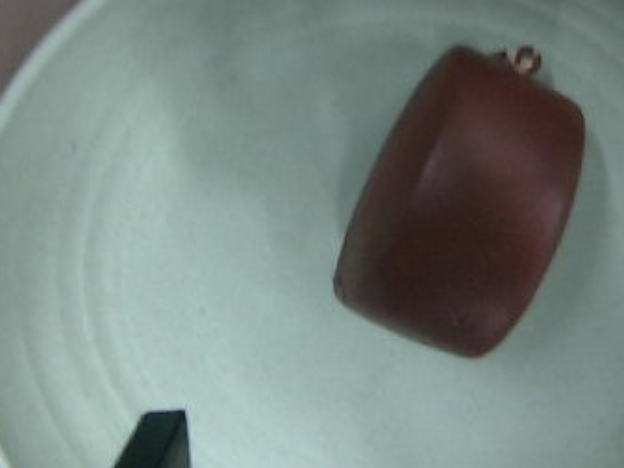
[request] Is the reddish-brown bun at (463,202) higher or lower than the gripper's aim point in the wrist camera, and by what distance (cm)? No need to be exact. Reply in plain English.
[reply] Shift 4 centimetres up to line up.
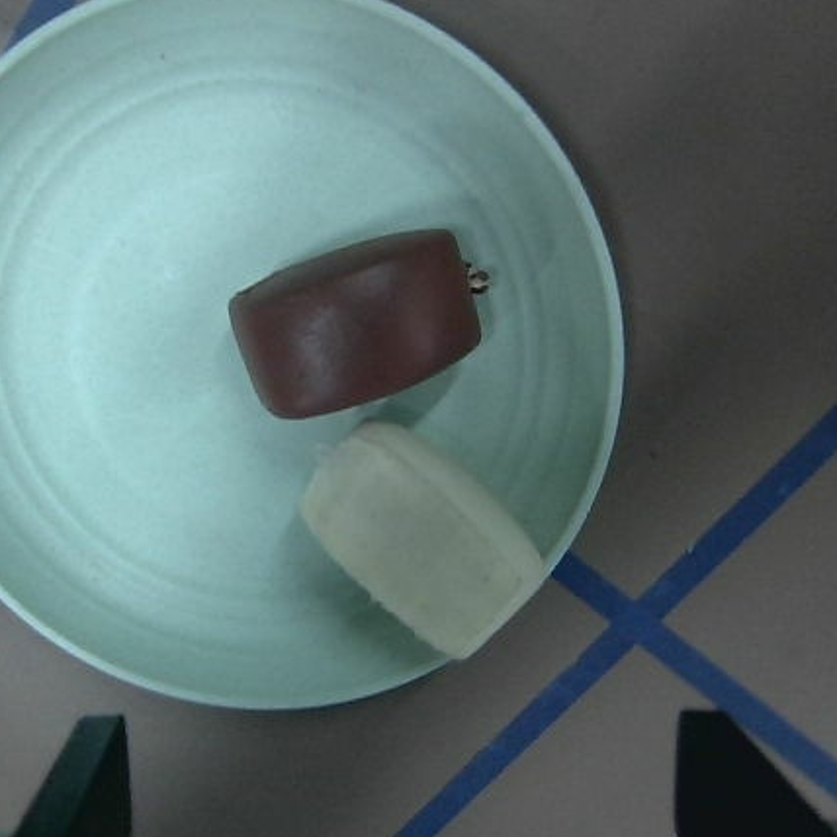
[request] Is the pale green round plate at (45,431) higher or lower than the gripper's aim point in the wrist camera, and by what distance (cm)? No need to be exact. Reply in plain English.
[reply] Shift 4 centimetres up to line up.
